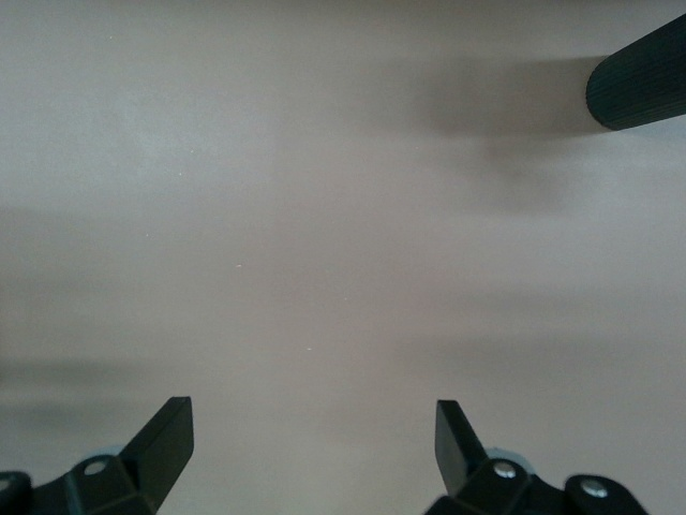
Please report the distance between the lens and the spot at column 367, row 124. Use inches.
21.2 in
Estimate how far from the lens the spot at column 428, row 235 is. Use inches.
22.0 in
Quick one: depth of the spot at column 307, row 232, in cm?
55.9 cm
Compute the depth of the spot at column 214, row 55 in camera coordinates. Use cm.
52.7 cm
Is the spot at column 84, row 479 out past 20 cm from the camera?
no
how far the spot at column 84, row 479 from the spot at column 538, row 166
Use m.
0.573 m
